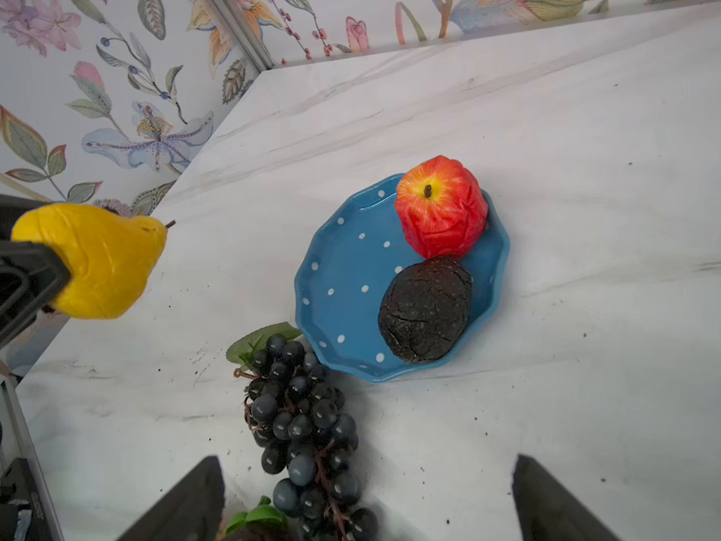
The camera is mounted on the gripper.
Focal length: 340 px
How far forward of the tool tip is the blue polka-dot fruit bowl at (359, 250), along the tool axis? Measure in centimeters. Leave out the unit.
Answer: 25.9
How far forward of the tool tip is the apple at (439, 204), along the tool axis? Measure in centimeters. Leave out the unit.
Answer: 17.7
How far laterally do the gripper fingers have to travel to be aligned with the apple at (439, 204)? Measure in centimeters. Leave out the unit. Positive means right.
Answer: +5.0
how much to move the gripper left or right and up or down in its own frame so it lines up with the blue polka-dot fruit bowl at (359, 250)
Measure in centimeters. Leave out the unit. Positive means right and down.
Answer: -1.0, +3.1
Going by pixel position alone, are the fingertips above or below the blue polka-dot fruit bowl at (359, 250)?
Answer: Below.
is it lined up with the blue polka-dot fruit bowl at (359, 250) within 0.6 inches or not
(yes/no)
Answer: No.
